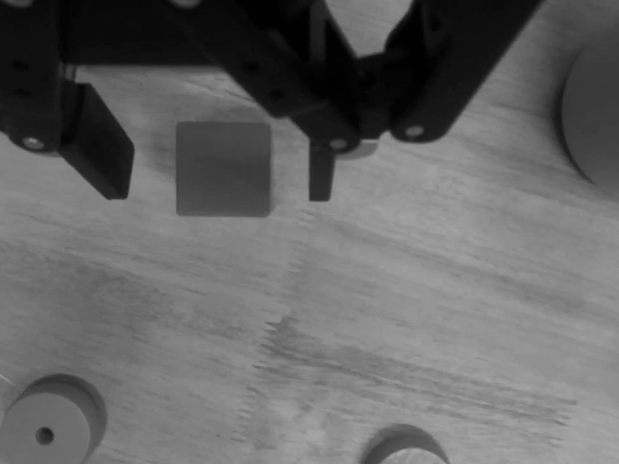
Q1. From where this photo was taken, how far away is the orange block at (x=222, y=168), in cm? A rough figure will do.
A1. 16 cm

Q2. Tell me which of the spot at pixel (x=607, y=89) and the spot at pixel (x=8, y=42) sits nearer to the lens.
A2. the spot at pixel (x=8, y=42)

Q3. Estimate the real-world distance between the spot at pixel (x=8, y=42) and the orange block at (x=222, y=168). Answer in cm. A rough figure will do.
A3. 9 cm

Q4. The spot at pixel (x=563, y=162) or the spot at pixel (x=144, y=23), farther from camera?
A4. the spot at pixel (x=563, y=162)

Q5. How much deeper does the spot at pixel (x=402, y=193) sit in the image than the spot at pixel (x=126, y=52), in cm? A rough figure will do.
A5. 10 cm

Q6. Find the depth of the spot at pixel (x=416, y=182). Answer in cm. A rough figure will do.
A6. 19 cm

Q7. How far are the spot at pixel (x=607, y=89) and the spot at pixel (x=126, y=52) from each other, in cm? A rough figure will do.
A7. 15 cm

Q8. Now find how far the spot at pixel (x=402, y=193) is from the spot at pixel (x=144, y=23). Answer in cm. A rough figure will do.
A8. 13 cm

